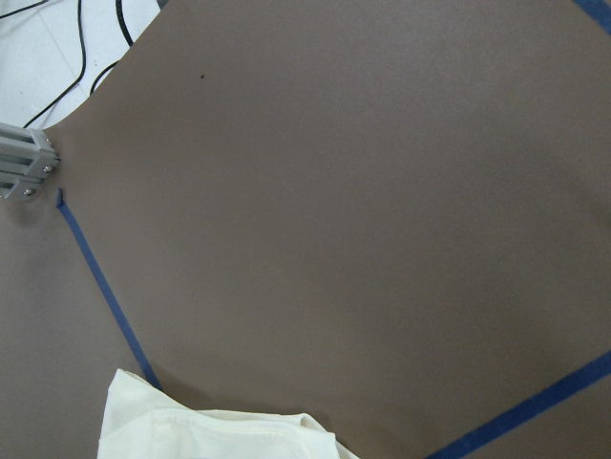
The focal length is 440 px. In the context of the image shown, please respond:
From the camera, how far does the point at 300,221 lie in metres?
0.316

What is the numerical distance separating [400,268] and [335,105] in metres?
0.121

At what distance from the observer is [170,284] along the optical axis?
36.1cm

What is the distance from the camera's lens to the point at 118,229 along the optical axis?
388 mm

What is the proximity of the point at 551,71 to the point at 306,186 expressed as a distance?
0.166m

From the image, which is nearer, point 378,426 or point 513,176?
point 513,176

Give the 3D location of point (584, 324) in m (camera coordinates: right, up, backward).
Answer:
(0.152, -0.053, -0.241)

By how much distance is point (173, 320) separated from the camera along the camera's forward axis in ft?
1.174

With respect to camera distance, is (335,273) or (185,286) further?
(185,286)

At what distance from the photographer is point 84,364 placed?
396mm

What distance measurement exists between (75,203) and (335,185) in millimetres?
257

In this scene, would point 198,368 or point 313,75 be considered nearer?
point 313,75

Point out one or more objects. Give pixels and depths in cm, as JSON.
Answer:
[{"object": "aluminium post", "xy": [25, 167], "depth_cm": 39.5}, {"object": "shirt", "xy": [210, 429], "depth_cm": 33.4}]

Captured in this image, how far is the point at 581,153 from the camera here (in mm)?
246

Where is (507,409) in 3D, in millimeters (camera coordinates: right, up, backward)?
(116, -105, -254)

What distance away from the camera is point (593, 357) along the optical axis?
0.783 feet

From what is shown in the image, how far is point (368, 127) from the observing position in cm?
29.9

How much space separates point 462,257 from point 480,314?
0.035 m
